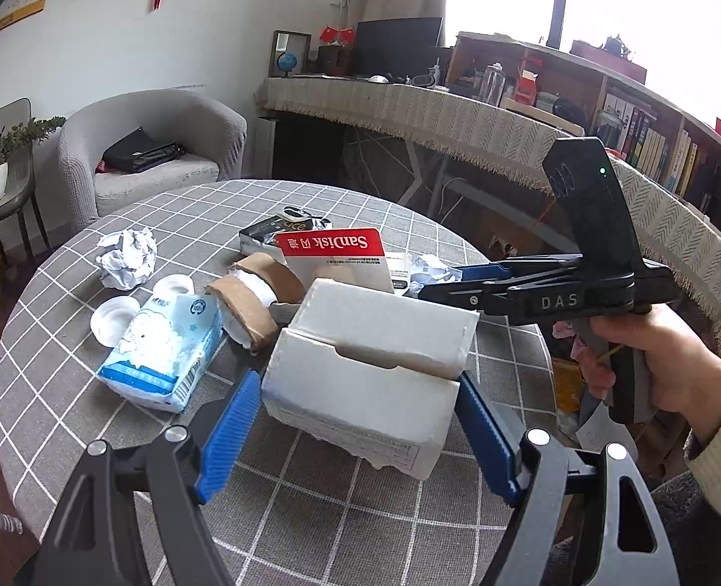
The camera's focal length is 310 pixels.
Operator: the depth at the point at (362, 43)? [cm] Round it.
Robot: 130 cm
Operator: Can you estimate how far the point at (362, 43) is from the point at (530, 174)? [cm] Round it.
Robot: 135 cm
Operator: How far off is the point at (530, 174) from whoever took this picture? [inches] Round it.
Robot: 25 in
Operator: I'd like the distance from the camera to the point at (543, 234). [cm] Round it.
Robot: 89 cm
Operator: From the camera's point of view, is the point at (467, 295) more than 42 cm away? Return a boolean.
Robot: False
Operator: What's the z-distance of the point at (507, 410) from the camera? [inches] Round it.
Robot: 3 in
